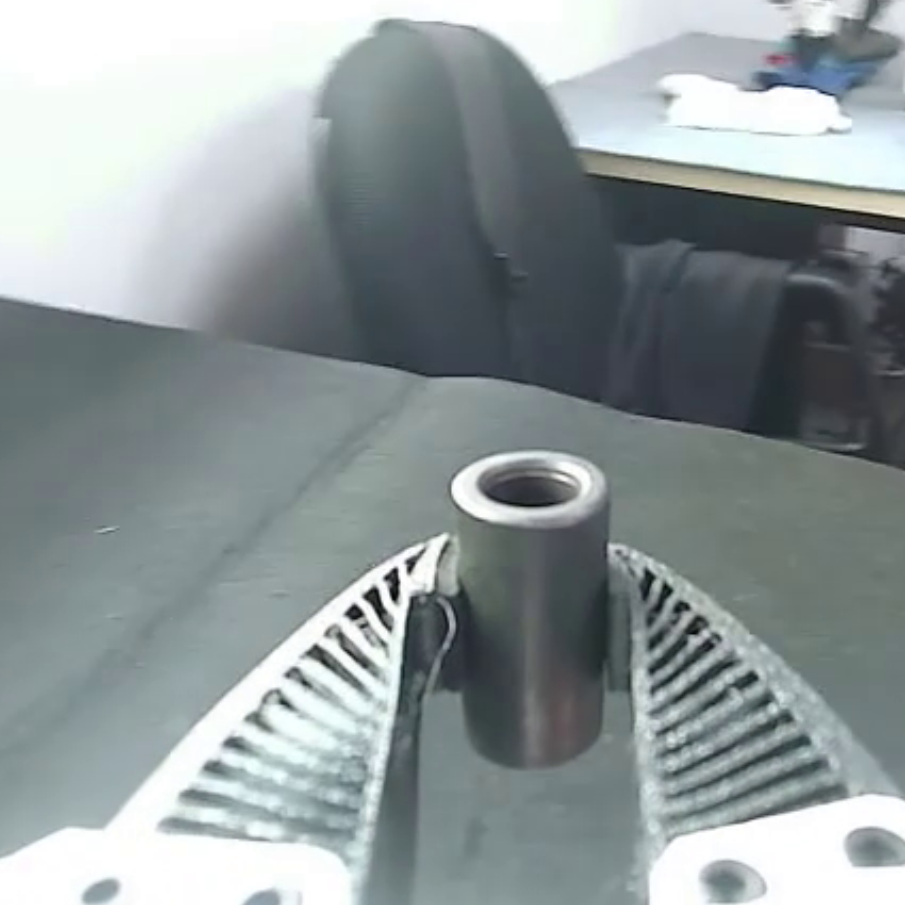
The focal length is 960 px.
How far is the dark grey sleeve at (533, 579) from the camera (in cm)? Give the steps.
Physical size ≈ 4.0 cm
Opposite edges: (528, 452), (542, 767)
Size in the image = sqrt((542 - 528)^2 + (767 - 452)^2) = 315 px
Distance = focal length * physical size / size in the image = 960 * 4.0 / 315 = 12.2 cm
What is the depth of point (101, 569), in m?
0.328
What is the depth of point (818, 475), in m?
0.399
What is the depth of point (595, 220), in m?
0.718
